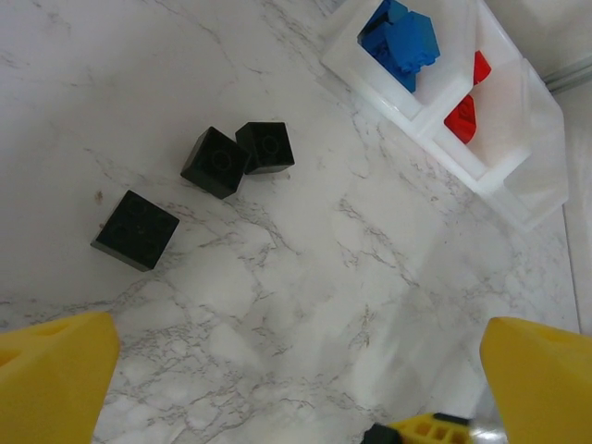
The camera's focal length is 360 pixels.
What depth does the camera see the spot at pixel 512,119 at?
Roughly 0.405 meters
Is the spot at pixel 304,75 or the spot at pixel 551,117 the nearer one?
The spot at pixel 304,75
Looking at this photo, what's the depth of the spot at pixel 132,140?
Roughly 0.216 meters
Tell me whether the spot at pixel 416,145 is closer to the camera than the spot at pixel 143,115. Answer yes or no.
No
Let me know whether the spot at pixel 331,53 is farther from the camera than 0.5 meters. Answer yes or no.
No
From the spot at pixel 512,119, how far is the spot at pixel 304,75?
Roughly 0.254 meters
